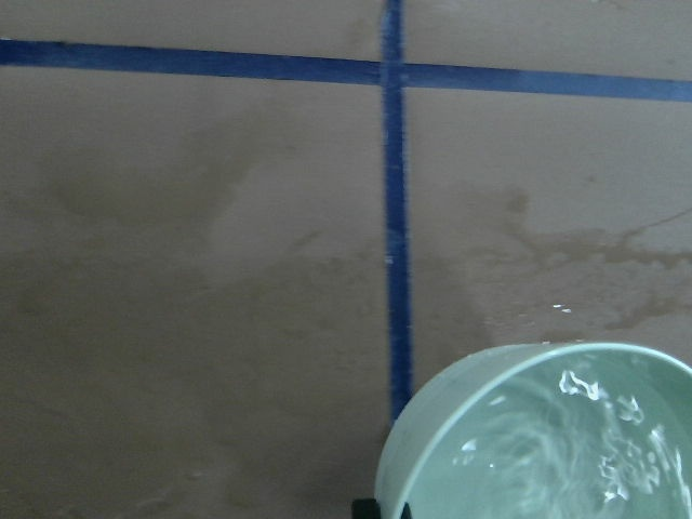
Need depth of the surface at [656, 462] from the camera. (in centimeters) 18 centimeters
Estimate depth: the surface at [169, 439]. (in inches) 8 inches
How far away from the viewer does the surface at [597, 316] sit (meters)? 0.23 meters
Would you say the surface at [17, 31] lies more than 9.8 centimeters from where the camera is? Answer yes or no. yes
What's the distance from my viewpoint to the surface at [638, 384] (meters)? 0.18 meters
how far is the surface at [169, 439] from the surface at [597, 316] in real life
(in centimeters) 19 centimeters
